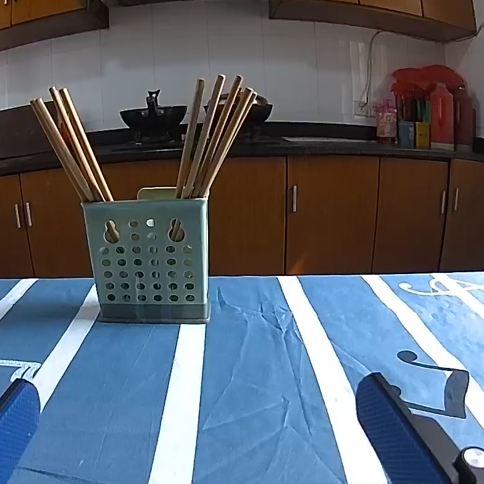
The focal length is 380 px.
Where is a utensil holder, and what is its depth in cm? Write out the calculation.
Position in the image: (153, 274)
Endpoints: (144, 188), (147, 322)
Apparent span = √((147 - 144)² + (322 - 188)²) = 134 px
Actual span ≈ 15.4 cm
Distance = focal length × actual span / apparent span = 380 × 15.4 / 134 = 43.7 cm
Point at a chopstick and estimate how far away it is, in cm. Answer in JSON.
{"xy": [180, 179], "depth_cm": 36.8}
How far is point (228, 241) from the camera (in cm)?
158.6
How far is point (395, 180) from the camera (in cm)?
146.1
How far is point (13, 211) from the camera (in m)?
1.547
